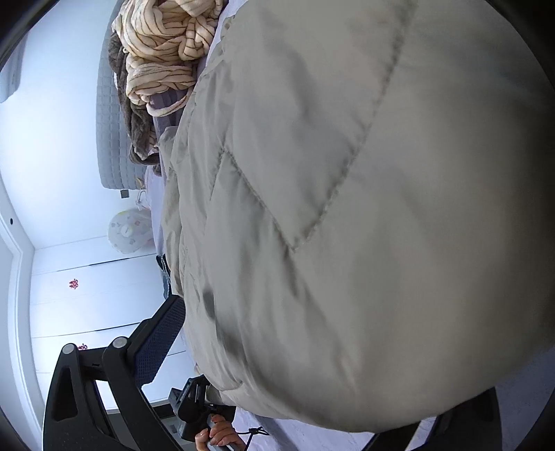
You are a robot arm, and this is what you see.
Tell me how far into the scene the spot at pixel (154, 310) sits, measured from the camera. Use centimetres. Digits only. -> 177.3
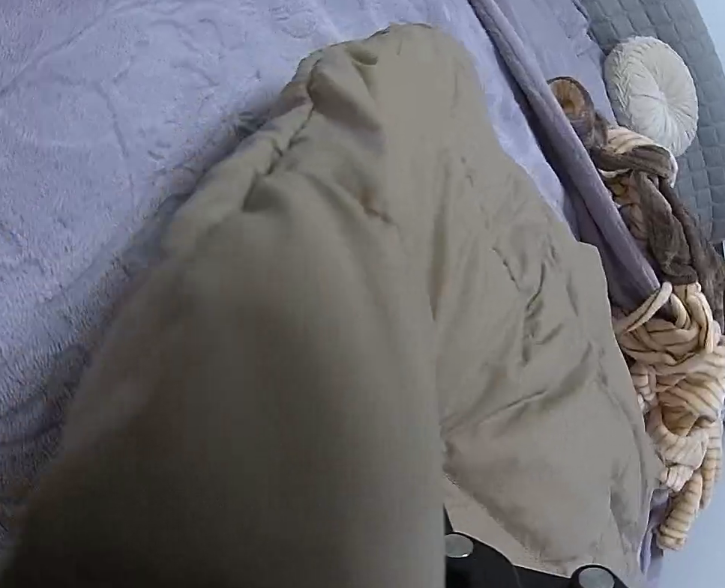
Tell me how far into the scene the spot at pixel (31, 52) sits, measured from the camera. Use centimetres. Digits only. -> 8.4
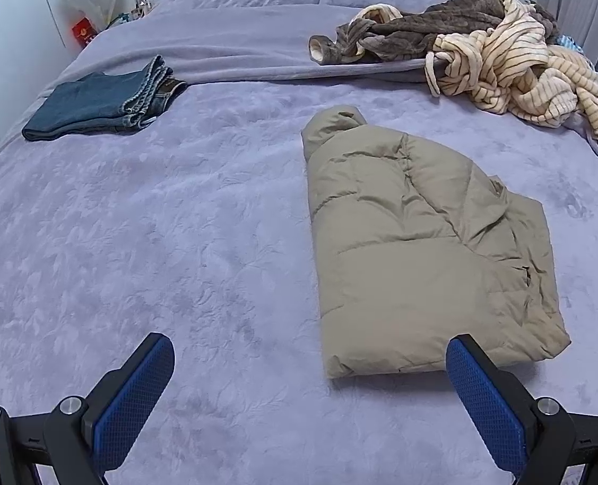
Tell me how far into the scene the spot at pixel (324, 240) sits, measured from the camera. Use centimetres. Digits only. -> 36.4
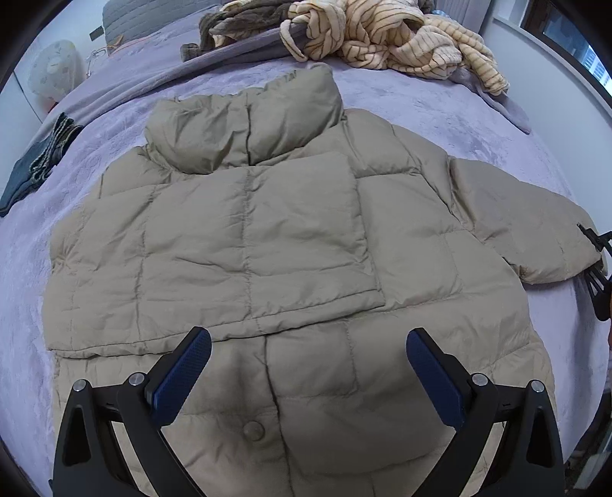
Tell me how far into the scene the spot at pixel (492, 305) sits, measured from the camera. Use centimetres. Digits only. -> 15.0
